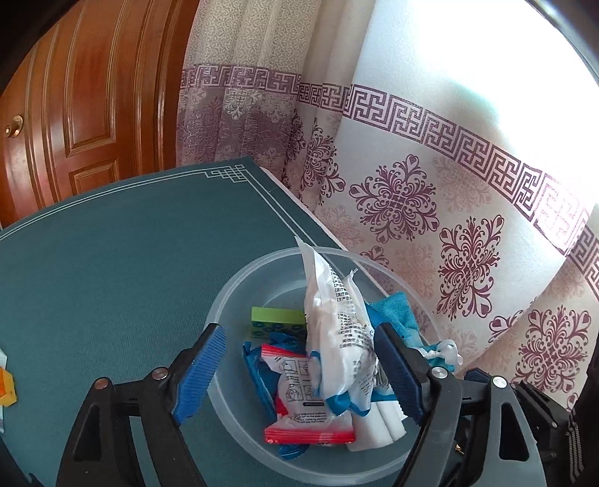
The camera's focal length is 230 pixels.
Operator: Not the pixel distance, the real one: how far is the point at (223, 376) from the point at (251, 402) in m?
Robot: Measured point to point, the point at (223, 376) and the point at (251, 402) are 0.030 m apart.
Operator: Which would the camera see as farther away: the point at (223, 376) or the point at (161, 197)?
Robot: Of the point at (223, 376) and the point at (161, 197), the camera is farther from the point at (161, 197).
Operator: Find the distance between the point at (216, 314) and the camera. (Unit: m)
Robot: The range from the camera to the point at (216, 314) is 0.166 m.
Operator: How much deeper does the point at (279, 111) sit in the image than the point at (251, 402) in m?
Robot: Depth-wise, the point at (279, 111) exceeds the point at (251, 402) by 0.247 m.
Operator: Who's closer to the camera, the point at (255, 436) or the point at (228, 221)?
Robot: Weighing the point at (255, 436) against the point at (228, 221) for camera distance, the nearer is the point at (255, 436).
